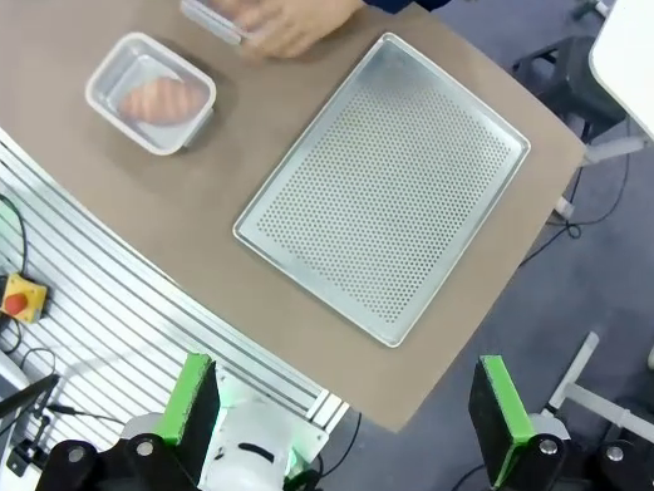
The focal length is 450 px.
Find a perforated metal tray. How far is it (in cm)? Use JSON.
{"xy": [374, 204], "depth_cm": 68.7}
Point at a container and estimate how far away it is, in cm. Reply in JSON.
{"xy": [137, 59], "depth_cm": 63.8}
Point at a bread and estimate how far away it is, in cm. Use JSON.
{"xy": [165, 102], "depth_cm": 61.4}
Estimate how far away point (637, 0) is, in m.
0.761
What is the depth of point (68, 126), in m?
0.634
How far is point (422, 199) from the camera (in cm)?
69.6
